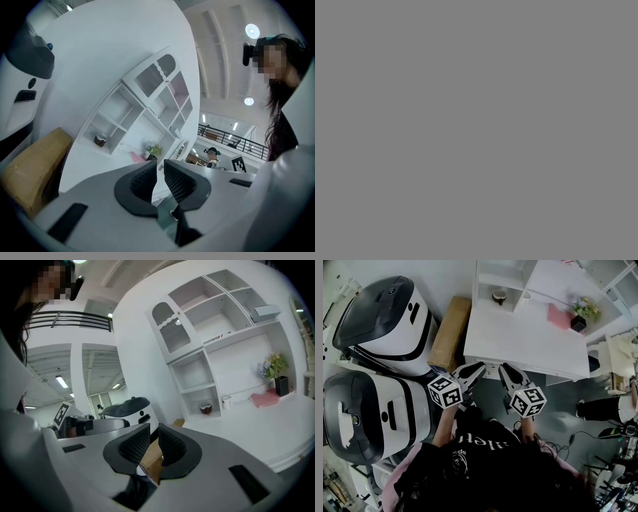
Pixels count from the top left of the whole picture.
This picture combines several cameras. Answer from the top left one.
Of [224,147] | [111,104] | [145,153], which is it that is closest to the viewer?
[111,104]

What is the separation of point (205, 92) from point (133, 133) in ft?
21.301

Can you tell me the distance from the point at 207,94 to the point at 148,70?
21.560 feet

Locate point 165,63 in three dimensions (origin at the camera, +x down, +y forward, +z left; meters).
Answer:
(-0.607, 0.605, -0.072)

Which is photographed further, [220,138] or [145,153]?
[220,138]

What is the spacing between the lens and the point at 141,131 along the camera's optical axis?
966 millimetres

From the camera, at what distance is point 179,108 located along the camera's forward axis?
0.963 m

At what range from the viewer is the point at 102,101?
0.399 meters

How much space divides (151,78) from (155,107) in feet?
1.510

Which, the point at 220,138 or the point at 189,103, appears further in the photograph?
the point at 220,138

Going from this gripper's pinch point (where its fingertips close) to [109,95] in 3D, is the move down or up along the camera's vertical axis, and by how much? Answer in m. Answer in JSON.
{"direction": "up", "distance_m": 0.253}

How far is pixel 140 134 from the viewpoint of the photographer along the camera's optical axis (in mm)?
963

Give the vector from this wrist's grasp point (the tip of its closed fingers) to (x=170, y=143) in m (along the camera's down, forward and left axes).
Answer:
(0.227, 1.033, -0.177)

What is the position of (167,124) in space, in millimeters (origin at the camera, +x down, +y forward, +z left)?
(-13, 945, -113)

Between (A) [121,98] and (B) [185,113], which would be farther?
(B) [185,113]

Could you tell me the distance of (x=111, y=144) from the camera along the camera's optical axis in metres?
0.615

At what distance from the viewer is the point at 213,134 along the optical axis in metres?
4.136

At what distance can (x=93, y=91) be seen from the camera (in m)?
0.422

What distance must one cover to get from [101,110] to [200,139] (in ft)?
15.493

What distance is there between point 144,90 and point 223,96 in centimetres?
664.0

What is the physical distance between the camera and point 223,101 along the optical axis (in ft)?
15.639

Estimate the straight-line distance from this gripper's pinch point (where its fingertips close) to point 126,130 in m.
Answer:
0.537

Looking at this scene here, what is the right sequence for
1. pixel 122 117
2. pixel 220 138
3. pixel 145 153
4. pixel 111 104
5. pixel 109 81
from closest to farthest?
pixel 109 81 < pixel 111 104 < pixel 122 117 < pixel 145 153 < pixel 220 138

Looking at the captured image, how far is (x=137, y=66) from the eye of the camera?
45.3 centimetres

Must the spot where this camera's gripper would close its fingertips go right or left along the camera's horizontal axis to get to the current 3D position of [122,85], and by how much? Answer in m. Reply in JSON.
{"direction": "left", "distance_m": 0.256}

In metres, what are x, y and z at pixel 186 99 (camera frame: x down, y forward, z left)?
(-0.379, 1.024, -0.420)

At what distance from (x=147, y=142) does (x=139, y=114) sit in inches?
22.75
